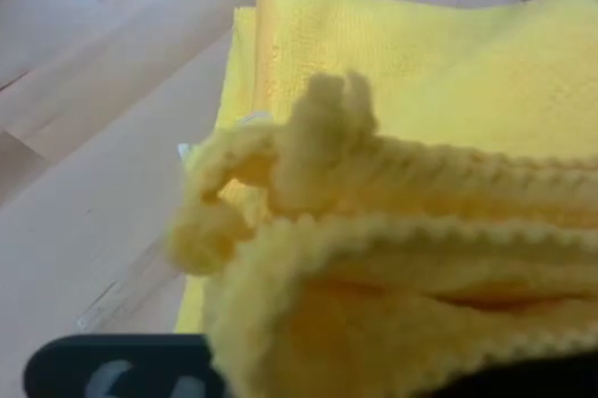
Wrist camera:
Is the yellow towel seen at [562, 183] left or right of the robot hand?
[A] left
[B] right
B

